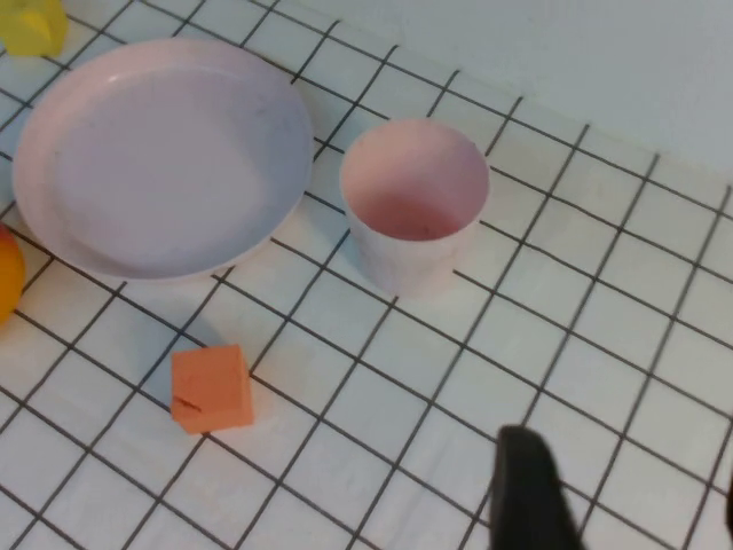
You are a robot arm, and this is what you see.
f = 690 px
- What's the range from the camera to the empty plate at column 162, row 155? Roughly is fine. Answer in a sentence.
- As far as I can tell, the empty plate at column 162, row 155 is 485 mm from the camera.
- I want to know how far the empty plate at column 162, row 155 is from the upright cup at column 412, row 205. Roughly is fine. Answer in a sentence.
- The estimated distance from the upright cup at column 412, row 205 to the empty plate at column 162, row 155 is 179 mm.
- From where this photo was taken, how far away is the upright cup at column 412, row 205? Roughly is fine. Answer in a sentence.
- The depth of the upright cup at column 412, row 205 is 459 mm.
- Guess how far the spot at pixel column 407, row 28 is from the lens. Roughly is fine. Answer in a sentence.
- The spot at pixel column 407, row 28 has a depth from the camera of 504 mm.
